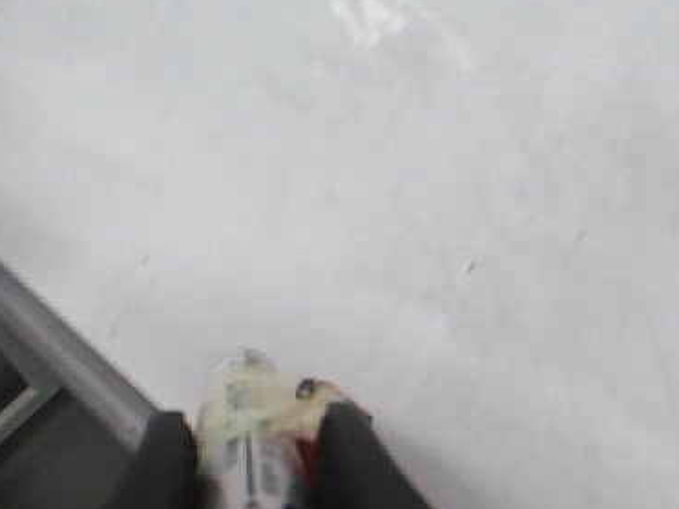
**Question:** what is distance of point (x=232, y=274) to the camera
Roughly is fine. Reply in plain English.
**Answer:** The range from the camera to point (x=232, y=274) is 27 cm.

**Question:** Point (x=219, y=33) is it farther from camera than point (x=590, y=400)? (yes/no)
**Answer:** yes

**Question:** How far does point (x=566, y=194) lie from the point of view of this shot? Roughly is fine. Reply in plain English.
**Answer:** The range from the camera to point (x=566, y=194) is 21 cm.

**Question:** camera to point (x=568, y=39) distance pls
Roughly is fine. Reply in plain English.
**Answer:** The distance from the camera to point (x=568, y=39) comes out to 21 cm.

**Question:** Please compute the straight-line distance between point (x=219, y=33) and point (x=232, y=274). Roughly is fine. Reply in plain English.
**Answer:** The straight-line distance between point (x=219, y=33) and point (x=232, y=274) is 7 cm.

**Question:** Is point (x=196, y=30) nearer than 40 cm to the camera or not? (yes/no)
**Answer:** yes

**Question:** What's the camera depth reading for point (x=11, y=394)? Roughly is fine. Reply in plain English.
**Answer:** Point (x=11, y=394) sits 126 cm from the camera.

